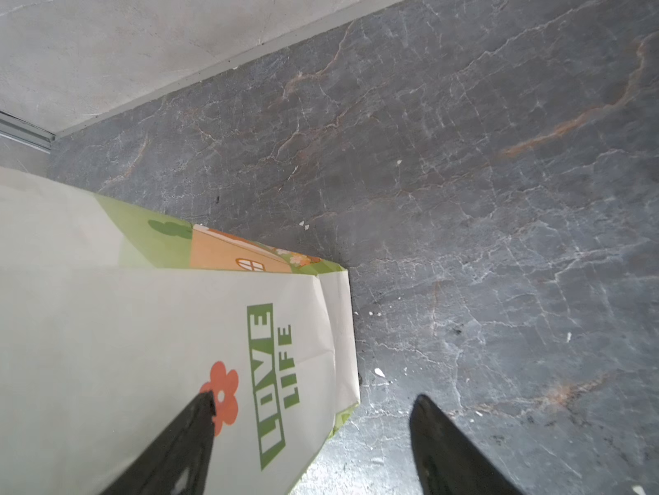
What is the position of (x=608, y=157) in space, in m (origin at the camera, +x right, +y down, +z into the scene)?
(0.194, -0.059, 0.206)

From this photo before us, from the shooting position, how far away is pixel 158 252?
10.8 centimetres

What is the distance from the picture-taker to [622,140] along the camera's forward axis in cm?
20.5

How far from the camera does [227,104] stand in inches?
14.24

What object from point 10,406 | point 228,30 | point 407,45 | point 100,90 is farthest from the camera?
point 100,90

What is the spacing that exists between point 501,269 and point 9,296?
0.861ft

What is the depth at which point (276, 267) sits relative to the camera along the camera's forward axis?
178 millimetres

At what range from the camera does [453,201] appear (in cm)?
23.9

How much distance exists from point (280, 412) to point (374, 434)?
130mm

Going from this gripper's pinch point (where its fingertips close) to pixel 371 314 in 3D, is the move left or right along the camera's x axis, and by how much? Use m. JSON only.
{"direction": "right", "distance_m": 0.044}

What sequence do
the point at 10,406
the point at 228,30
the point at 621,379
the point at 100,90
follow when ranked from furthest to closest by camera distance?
the point at 100,90, the point at 228,30, the point at 621,379, the point at 10,406

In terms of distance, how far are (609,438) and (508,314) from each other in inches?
3.29

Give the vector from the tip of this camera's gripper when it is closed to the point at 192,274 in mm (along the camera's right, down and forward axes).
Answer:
(-52, -40, 21)

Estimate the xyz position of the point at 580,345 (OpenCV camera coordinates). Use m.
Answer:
(0.168, 0.062, 0.197)

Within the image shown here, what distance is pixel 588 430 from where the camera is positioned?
19.0 cm

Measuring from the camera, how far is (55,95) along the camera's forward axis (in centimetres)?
47.5

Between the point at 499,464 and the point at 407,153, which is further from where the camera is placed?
the point at 407,153

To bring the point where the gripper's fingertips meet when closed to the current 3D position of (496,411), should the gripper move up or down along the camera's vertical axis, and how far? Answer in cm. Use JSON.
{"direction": "down", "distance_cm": 6.1}

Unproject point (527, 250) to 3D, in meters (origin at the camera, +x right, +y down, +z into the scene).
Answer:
(0.146, 0.002, 0.216)

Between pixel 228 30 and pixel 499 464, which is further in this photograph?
pixel 228 30

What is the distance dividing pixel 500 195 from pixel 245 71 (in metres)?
0.33

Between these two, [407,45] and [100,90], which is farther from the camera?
[100,90]

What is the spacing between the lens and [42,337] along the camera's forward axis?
6.8 centimetres

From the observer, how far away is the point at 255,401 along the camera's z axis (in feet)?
0.43

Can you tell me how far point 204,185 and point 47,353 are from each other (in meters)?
0.32

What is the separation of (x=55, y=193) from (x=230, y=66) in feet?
1.18

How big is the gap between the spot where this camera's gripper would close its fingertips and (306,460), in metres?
0.09
